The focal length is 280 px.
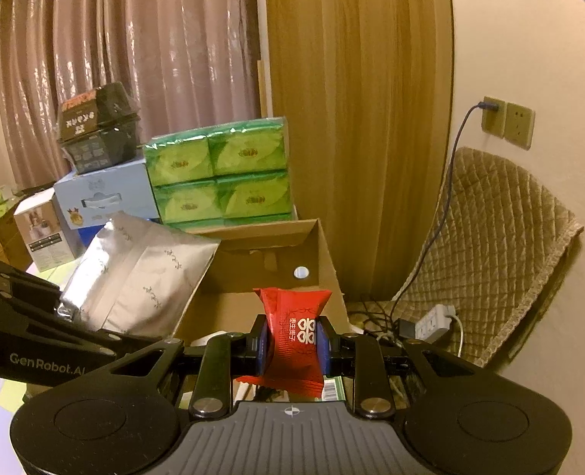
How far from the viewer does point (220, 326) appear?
425 mm

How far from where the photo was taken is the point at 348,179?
0.773 m

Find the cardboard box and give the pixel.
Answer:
[323, 250]

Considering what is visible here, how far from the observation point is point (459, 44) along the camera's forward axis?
0.557 m

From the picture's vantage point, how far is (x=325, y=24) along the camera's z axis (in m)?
0.547

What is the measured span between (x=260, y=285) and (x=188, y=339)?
15.4cm

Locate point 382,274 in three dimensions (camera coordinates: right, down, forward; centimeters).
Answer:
(31.7, 12.6, 97.4)

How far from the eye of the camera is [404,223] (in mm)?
872

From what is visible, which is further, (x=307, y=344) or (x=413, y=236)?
(x=413, y=236)

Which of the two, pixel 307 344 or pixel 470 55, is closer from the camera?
pixel 307 344

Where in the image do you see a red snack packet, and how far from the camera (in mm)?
(294, 334), 132 mm

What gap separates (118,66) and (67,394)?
1699 millimetres

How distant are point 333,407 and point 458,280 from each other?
717 millimetres

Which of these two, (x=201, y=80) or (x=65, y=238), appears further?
(x=201, y=80)

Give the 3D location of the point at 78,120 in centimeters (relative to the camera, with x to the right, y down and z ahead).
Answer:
(-43.7, -25.0, 43.2)

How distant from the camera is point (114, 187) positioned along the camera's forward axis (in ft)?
1.683

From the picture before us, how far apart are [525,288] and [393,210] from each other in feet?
1.599

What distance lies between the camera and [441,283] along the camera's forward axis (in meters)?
0.707

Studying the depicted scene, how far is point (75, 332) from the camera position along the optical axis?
94 mm
